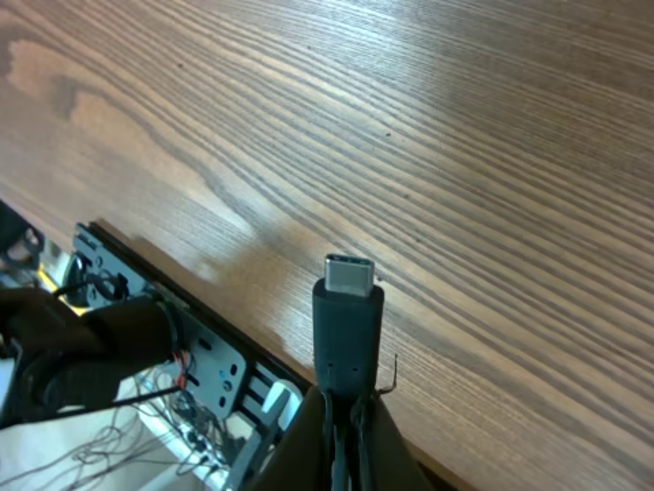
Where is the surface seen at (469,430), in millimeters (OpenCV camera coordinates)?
(97, 125, 296)

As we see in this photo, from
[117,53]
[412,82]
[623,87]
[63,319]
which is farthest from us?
[117,53]

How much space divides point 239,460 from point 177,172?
0.248 meters

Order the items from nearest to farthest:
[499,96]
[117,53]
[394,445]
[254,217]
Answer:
[394,445] < [499,96] < [254,217] < [117,53]

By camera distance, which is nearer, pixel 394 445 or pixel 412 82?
pixel 394 445

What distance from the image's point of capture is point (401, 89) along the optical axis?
28.5cm

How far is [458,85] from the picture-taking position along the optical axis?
267 mm

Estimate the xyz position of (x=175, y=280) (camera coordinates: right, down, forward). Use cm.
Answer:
(-14.2, 3.3, 42.1)

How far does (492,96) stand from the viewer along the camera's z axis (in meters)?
0.258

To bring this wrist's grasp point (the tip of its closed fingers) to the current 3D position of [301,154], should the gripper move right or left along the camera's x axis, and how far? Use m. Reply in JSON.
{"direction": "left", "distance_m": 0.022}

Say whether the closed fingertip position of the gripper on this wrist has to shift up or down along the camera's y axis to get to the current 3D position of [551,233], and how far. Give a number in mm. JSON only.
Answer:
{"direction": "up", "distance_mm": 41}

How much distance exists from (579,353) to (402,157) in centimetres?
16.2

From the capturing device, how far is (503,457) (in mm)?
286

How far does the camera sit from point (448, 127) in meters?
0.274

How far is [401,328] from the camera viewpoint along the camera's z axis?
31.0 cm

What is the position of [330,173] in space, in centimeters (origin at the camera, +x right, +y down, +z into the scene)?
(0.3, -5.2, 32.0)

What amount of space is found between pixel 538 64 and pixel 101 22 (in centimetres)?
39.1

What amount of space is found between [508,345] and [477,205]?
0.091 metres

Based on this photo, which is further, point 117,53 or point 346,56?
point 117,53

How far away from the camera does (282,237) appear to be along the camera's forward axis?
35.0cm

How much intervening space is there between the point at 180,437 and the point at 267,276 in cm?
17.7

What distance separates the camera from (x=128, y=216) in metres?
0.439

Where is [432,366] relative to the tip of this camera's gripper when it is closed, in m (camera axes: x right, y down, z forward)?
(0.070, 0.049, 0.208)

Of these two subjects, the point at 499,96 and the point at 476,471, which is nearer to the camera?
the point at 499,96

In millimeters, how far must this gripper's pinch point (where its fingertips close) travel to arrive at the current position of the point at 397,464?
35

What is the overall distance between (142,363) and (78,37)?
0.325 metres

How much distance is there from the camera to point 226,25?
13.70 inches
